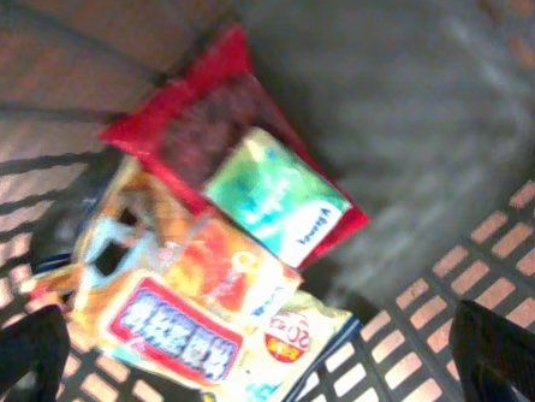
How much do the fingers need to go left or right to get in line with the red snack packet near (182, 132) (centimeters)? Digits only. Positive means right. -4.9
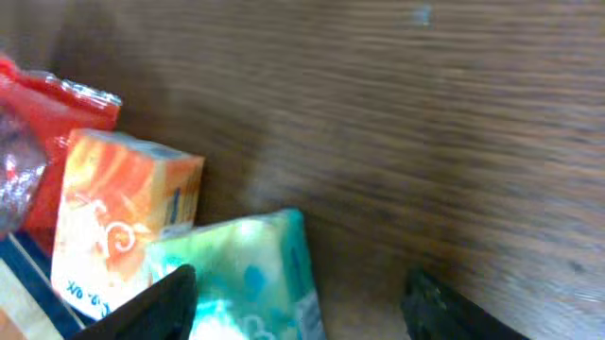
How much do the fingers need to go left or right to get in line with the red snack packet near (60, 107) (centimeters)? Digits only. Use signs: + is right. -10.4
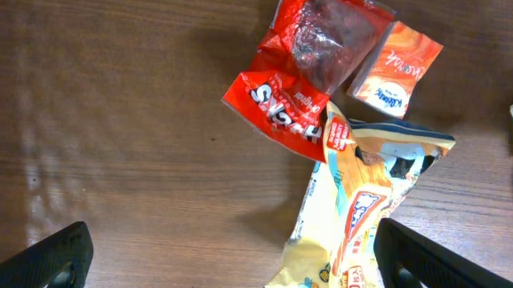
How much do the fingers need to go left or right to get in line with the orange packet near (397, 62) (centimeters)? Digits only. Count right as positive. +14.5
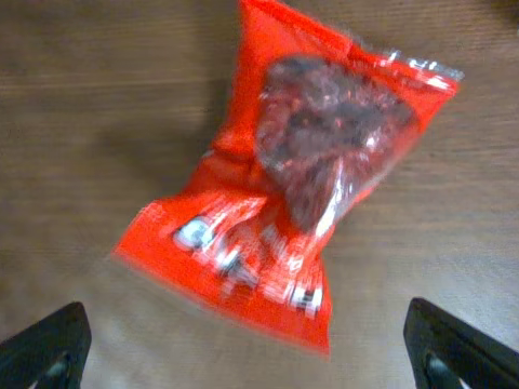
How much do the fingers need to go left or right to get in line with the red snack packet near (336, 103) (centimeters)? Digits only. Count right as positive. +3.9
